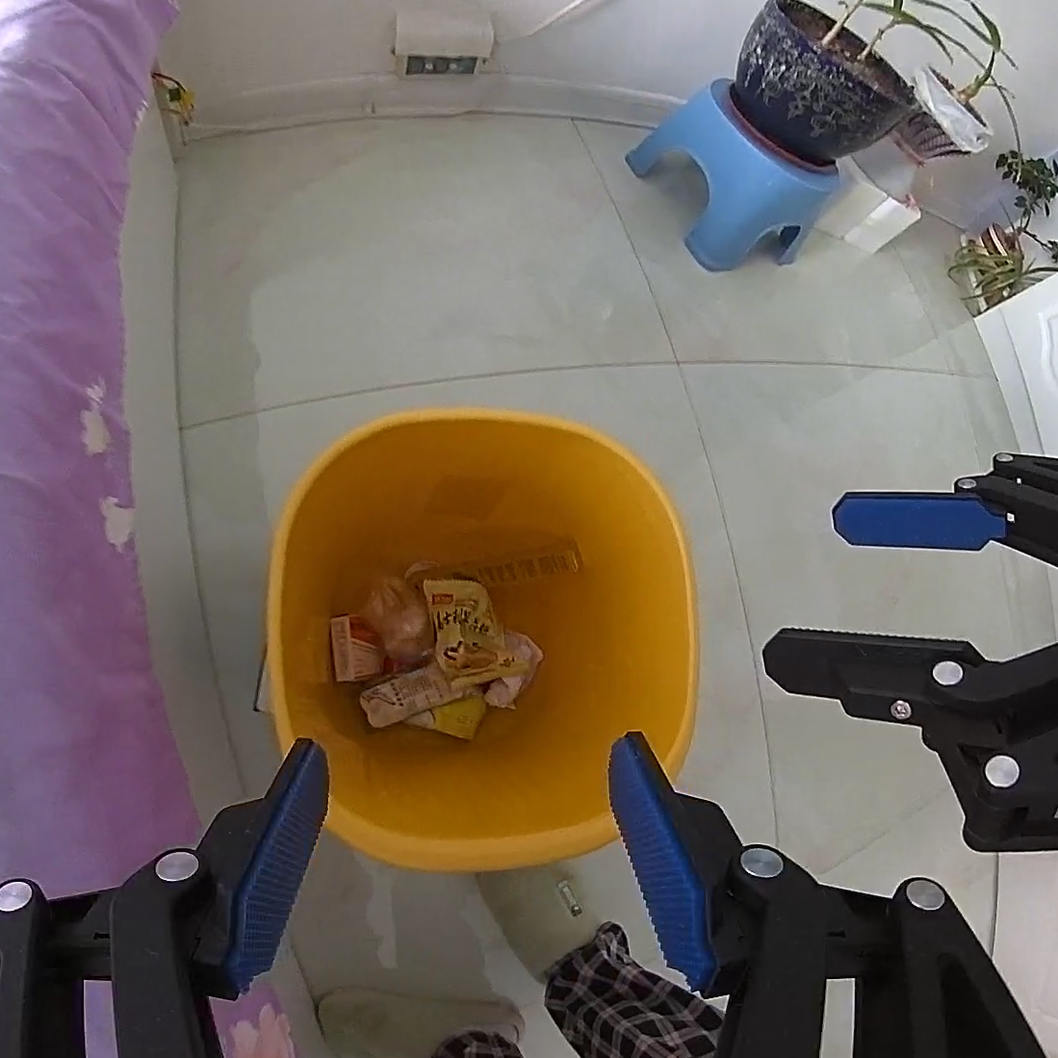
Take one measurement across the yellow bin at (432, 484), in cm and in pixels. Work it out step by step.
Physical size ≈ 22.1 cm
Edges: (471, 409), (492, 869)
Size in the image = √((492 − 471)² + (869 − 409)²) = 460 px
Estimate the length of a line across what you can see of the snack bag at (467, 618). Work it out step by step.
Physical size ≈ 8.0 cm
Edges: (456, 580), (486, 681)
Size in the image = √((486 − 456)² + (681 − 580)²) = 105 px
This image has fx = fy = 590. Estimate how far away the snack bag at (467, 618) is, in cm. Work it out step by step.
Distance = focal length × physical size ÷ size in the image = 590 × 8.0 ÷ 105 = 45.0 cm
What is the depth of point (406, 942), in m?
0.60
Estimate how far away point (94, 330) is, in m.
0.24
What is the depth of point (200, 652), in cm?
57.1
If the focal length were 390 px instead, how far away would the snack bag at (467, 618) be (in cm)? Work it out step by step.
Distance = focal length × physical size ÷ size in the image = 390 × 8.0 ÷ 105 = 29.7 cm
